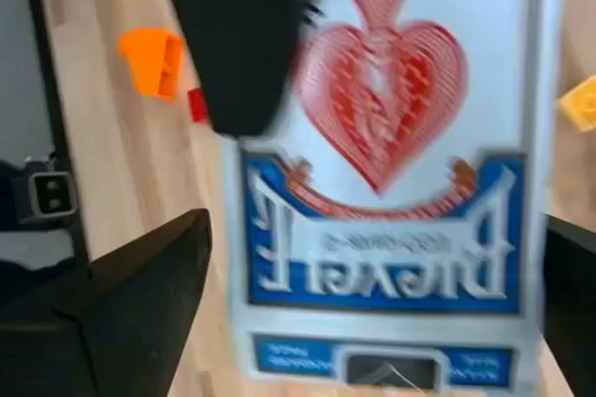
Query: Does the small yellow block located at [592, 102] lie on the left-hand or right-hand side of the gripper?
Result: right
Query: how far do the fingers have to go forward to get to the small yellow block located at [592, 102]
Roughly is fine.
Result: around 22 centimetres
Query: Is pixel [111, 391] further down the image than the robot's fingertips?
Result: yes
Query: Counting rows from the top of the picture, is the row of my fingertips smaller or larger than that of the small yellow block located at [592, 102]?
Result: larger
